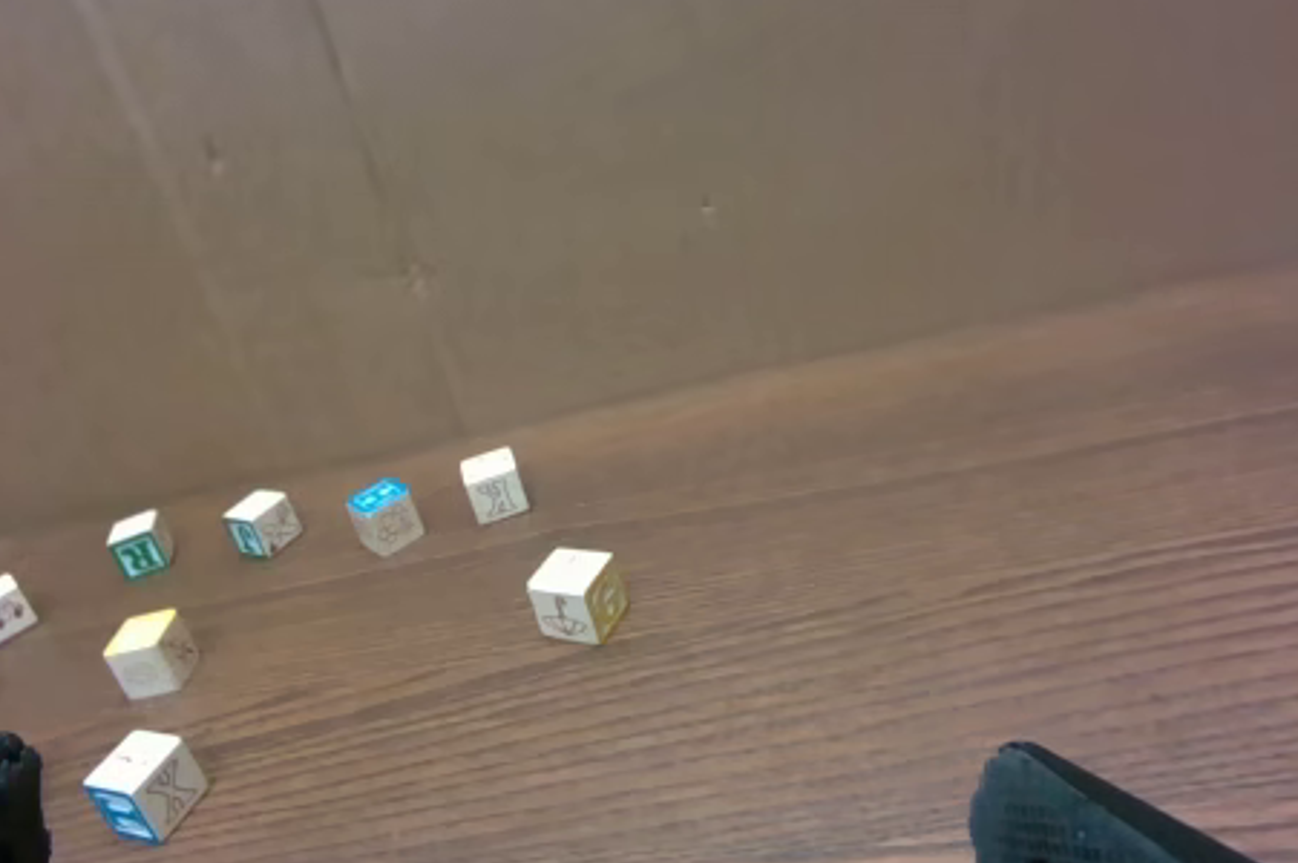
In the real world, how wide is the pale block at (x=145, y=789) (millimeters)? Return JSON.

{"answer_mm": 43}

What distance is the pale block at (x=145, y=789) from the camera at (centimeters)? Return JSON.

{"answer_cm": 37.0}

